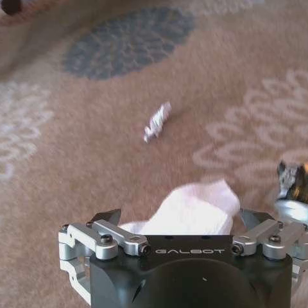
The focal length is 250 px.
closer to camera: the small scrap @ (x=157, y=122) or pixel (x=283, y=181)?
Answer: Pixel (x=283, y=181)
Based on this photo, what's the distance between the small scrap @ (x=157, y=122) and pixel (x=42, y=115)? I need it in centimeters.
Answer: 27.7 cm
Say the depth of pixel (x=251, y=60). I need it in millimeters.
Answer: 469 mm
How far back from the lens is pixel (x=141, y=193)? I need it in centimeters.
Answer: 34.7 cm
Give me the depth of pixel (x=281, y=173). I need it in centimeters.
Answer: 25.8 cm
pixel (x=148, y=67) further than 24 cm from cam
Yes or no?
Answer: Yes
